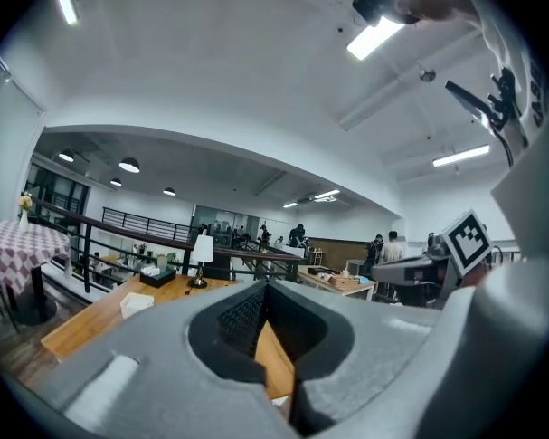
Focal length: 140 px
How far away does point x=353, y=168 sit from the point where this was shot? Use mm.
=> 2272 millimeters
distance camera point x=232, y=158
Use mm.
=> 4150 millimeters
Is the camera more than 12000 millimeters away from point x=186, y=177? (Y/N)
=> N
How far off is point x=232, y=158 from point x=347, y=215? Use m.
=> 4.828 meters
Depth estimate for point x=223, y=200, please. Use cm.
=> 592.0 centimeters
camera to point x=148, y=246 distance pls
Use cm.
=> 497.5 centimeters
